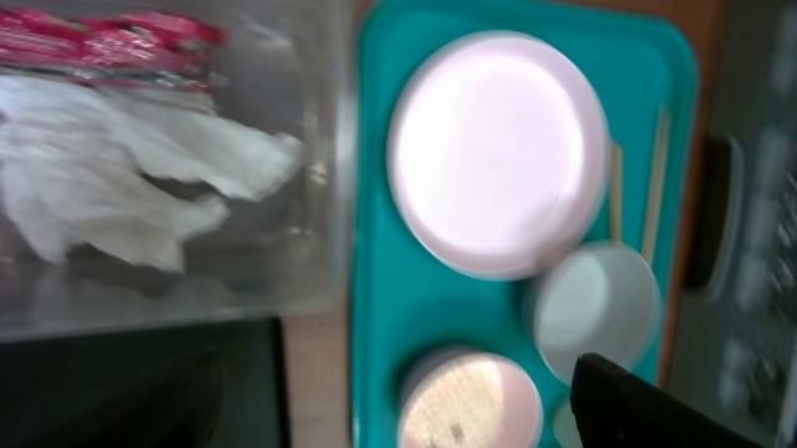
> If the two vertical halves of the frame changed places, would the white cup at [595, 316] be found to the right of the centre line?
No
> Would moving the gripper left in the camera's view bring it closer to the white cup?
No
